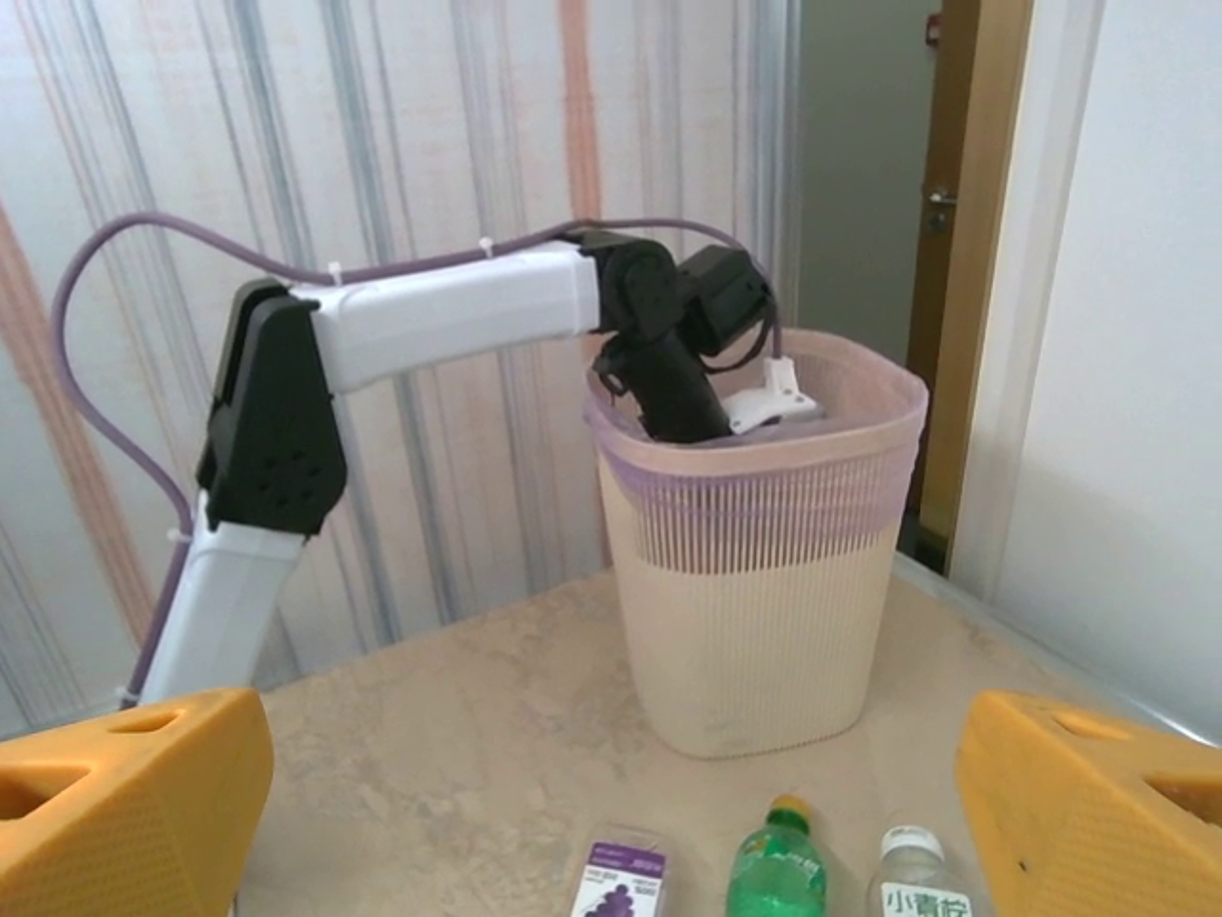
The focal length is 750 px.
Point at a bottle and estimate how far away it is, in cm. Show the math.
Location: (778, 877)
Edge pixels: (737, 855), (818, 855)
Size in pixels = 818 - 737 = 81 px
Real size: about 5.3 cm
Distance from the camera = focal length * real size / size in pixels = 750 * 5.3 / 81 = 49.1 cm
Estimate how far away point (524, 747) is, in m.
0.665
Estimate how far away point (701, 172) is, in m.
0.858
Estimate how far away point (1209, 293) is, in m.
0.601
